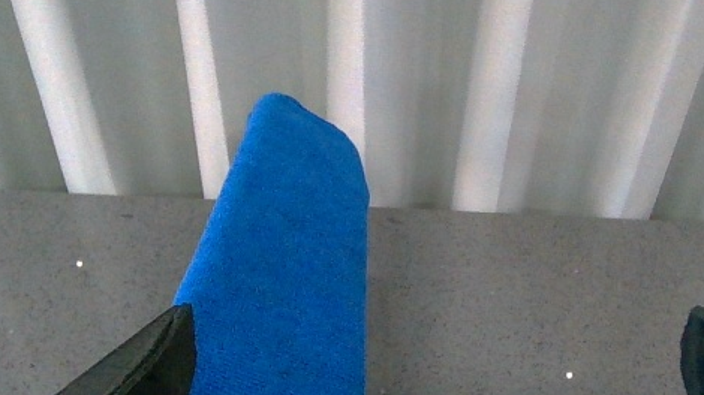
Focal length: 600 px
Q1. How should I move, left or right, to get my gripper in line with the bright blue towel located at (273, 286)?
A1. left

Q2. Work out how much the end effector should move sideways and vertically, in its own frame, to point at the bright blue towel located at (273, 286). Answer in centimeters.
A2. 6.4 left, 13.0 down

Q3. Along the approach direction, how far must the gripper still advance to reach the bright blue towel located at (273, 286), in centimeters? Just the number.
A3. 18.0

